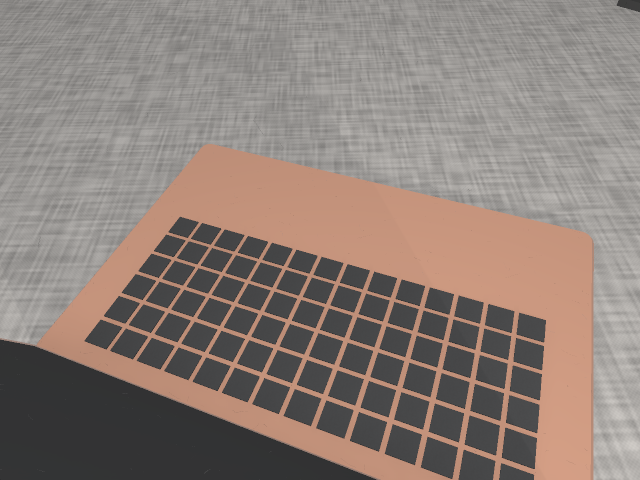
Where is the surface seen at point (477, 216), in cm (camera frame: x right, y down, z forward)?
(11.8, -1.8, 35.6)

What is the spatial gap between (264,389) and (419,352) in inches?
3.68

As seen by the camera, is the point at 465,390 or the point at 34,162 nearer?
the point at 465,390

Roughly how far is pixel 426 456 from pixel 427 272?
120 mm

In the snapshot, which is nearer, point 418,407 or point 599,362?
point 418,407

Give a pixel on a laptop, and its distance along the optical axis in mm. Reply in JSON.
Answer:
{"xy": [312, 340], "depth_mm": 291}

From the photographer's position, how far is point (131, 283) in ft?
1.048

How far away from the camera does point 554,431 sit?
254mm

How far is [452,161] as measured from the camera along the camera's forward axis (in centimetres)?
41.6

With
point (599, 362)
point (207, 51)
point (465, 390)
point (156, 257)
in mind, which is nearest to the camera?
point (465, 390)

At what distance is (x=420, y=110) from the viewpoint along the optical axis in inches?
18.34

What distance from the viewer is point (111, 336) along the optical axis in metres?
0.294

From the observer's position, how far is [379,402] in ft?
0.866

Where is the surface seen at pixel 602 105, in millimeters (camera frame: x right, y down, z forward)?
(277, -132, 467)

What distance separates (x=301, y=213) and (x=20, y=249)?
21.2 centimetres

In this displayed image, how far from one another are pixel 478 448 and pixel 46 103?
1.627 feet

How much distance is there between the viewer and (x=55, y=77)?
515 millimetres

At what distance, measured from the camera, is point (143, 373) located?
0.278 meters
